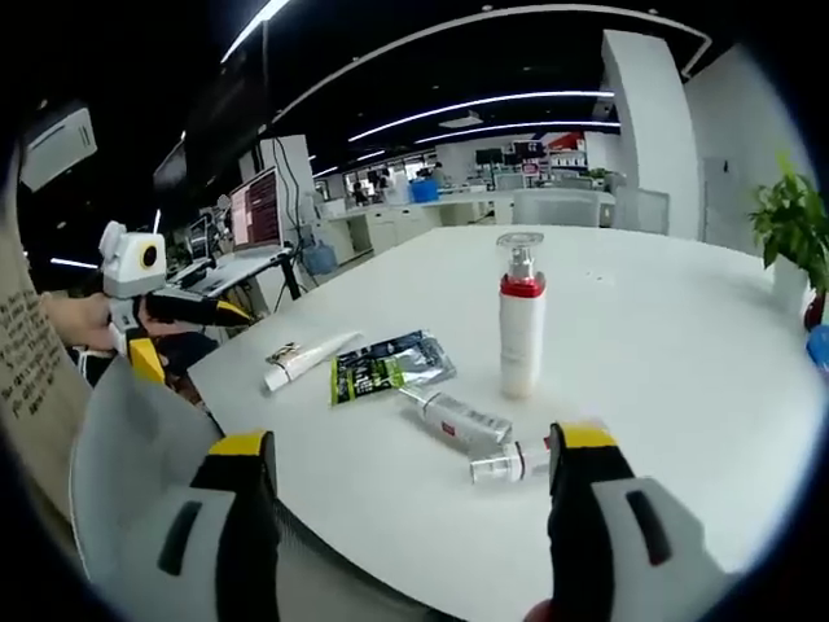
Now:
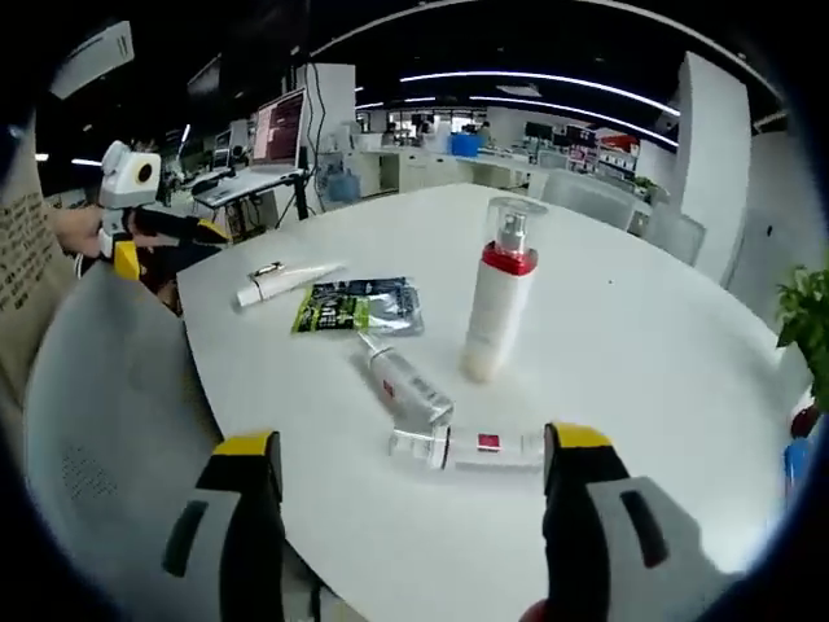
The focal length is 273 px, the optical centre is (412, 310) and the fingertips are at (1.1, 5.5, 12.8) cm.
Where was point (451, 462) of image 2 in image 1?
[528, 471]
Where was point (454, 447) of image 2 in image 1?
[527, 458]
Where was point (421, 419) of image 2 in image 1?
[488, 445]
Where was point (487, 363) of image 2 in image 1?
[524, 381]
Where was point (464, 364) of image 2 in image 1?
[504, 388]
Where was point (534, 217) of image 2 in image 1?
[535, 244]
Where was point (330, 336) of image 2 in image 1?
[372, 399]
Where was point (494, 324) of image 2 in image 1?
[522, 346]
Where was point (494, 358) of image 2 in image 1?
[529, 375]
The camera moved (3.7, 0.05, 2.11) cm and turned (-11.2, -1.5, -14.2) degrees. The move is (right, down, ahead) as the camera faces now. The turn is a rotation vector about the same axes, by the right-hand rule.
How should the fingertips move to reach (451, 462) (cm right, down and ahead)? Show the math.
Match in image 1: (528, 471)
Lens distortion: too large to triangulate
Depth by eye ~ 16.7 cm
Right of the camera ~ 2.7 cm
Down from the camera ~ 10.6 cm
Offset = (right, down, depth) - fingertips = (2.7, 10.6, 16.7) - (1.1, 5.5, 12.8) = (1.6, 5.1, 3.9) cm
Between the fingers? no
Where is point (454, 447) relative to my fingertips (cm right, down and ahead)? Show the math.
Match in image 1: (527, 458)
Lens distortion: too large to triangulate
Depth by eye ~ 16.9 cm
Right of the camera ~ 2.9 cm
Down from the camera ~ 9.5 cm
Offset = (right, down, depth) - fingertips = (2.9, 9.5, 16.9) - (1.1, 5.5, 12.8) = (1.8, 4.0, 4.1) cm
Between the fingers? no
